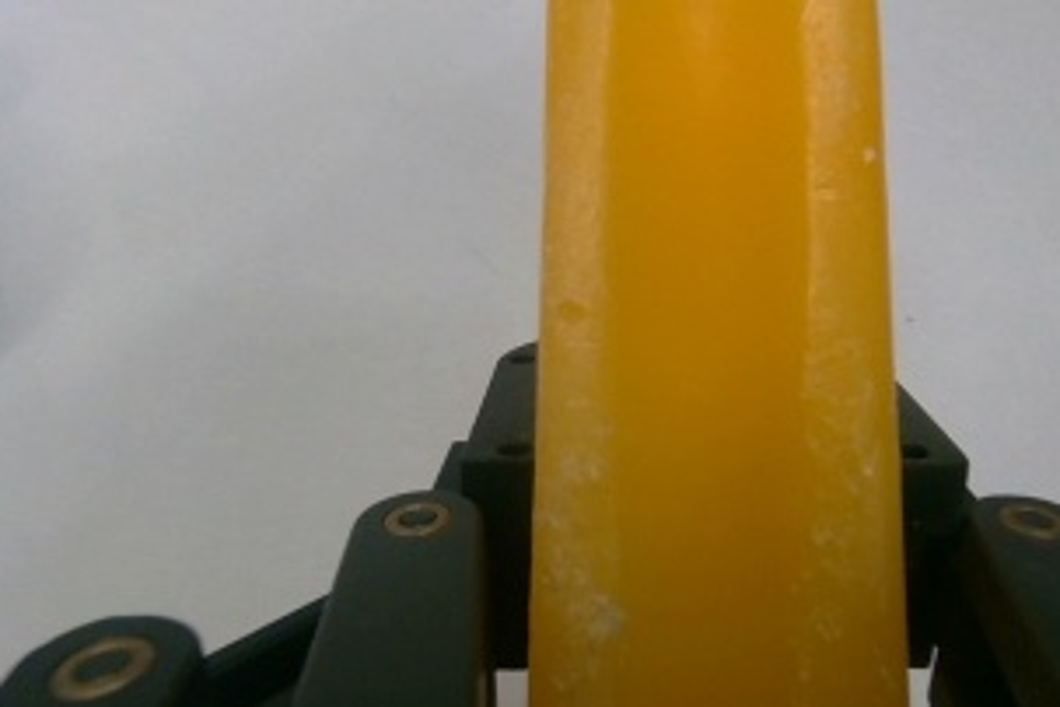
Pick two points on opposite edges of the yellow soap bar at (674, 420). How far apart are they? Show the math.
Physical size ≈ 3.4 cm
Edge pixels: (540, 420), (893, 420)
Size in the image = 893 - 540 = 353 px
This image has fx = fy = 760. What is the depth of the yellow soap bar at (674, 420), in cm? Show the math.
Distance = focal length * physical size / size in the image = 760 * 3.4 / 353 = 7.3 cm
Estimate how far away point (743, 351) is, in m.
0.07
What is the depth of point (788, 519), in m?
0.07
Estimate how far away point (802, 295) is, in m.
0.07
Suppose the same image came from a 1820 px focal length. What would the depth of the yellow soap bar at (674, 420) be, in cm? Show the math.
Distance = focal length * physical size / size in the image = 1820 * 3.4 / 353 = 17.5 cm
